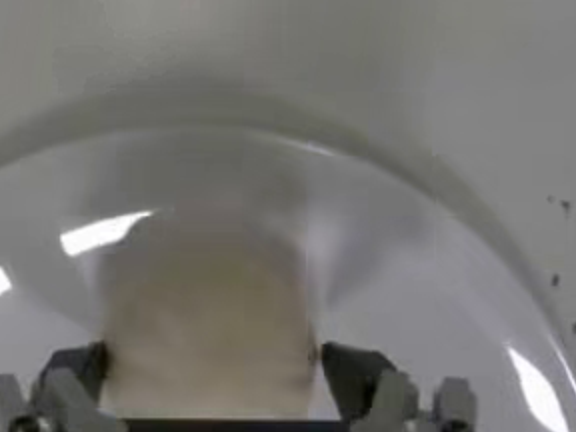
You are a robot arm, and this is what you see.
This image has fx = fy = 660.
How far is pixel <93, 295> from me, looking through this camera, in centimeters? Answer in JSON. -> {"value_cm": 23.0}
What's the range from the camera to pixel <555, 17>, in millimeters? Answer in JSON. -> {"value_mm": 301}
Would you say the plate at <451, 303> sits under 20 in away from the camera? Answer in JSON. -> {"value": true}
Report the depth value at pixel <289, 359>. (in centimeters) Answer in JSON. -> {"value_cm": 25.1}
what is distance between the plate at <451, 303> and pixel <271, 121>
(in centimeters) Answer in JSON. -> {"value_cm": 10.0}
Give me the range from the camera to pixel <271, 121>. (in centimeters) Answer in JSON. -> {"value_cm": 26.3}
